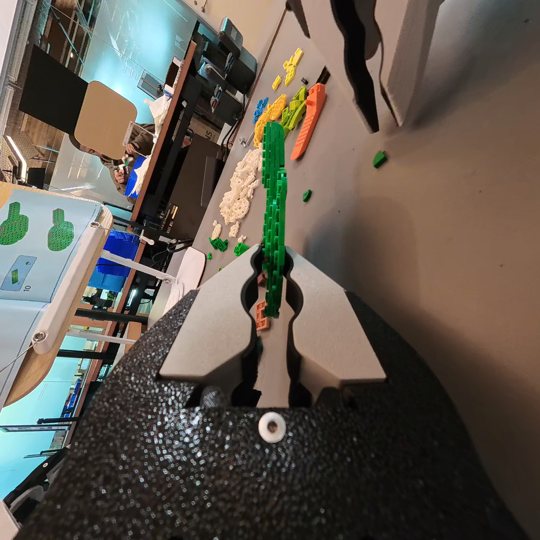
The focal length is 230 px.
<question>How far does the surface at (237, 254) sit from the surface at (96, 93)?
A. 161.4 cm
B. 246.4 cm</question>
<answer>A</answer>
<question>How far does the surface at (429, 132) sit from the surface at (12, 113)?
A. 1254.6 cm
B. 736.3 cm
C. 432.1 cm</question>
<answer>C</answer>
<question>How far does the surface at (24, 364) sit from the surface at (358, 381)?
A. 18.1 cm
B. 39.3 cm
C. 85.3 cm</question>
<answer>B</answer>
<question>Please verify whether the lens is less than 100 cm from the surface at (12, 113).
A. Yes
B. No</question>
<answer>B</answer>
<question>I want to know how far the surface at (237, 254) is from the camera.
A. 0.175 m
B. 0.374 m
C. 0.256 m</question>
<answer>C</answer>
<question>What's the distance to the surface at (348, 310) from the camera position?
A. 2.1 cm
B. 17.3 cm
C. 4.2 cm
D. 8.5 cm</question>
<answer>D</answer>
